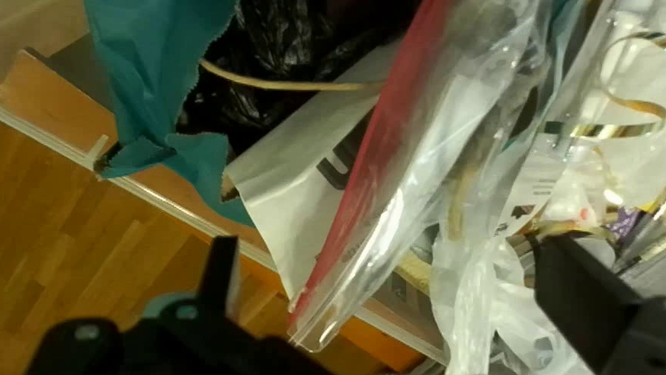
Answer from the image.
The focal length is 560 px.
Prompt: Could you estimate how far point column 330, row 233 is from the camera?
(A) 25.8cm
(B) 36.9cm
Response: (A)

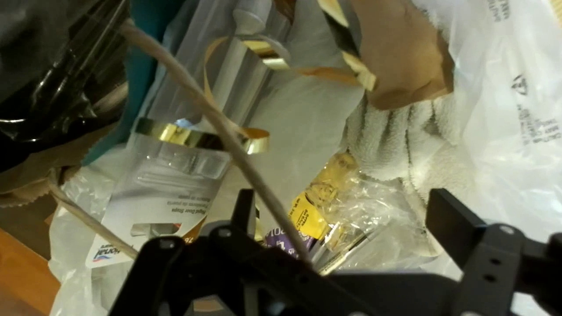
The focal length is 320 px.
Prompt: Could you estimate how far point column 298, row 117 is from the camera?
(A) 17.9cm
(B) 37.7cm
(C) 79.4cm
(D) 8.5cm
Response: (A)

